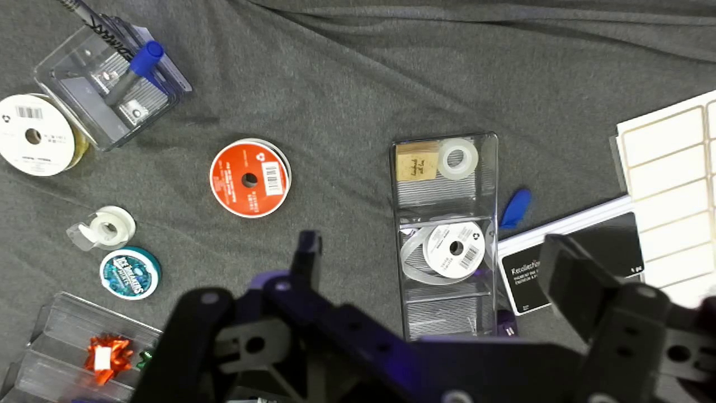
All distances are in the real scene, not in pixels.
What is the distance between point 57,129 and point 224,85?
0.214 metres

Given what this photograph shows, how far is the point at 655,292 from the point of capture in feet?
0.376

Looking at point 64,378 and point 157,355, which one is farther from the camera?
point 64,378

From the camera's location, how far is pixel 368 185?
548mm

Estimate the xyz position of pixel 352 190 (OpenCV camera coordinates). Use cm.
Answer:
(-0.7, -1.8, 54.9)

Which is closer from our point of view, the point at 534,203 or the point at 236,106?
the point at 236,106

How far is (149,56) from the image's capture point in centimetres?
35.8

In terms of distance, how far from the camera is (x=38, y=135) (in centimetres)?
51.4

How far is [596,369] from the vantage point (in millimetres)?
77

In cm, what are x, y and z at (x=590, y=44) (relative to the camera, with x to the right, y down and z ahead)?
(28.0, -19.1, 49.4)

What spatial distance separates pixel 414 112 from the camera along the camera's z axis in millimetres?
516

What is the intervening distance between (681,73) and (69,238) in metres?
0.827

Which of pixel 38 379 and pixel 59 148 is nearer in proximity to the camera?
pixel 59 148

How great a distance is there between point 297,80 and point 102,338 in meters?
0.476

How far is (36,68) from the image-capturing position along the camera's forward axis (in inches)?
16.59

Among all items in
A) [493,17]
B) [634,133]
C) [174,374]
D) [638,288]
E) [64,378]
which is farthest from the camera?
[64,378]

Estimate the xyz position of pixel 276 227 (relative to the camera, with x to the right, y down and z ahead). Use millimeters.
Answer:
(-112, 33, 566)

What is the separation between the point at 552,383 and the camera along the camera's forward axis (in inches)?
3.30

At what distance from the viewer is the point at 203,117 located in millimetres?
511

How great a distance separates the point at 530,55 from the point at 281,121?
31.5 cm

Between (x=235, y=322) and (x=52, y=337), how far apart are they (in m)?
0.683

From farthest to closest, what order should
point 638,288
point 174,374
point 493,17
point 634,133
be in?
point 634,133 → point 493,17 → point 638,288 → point 174,374

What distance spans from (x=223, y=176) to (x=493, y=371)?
483 mm
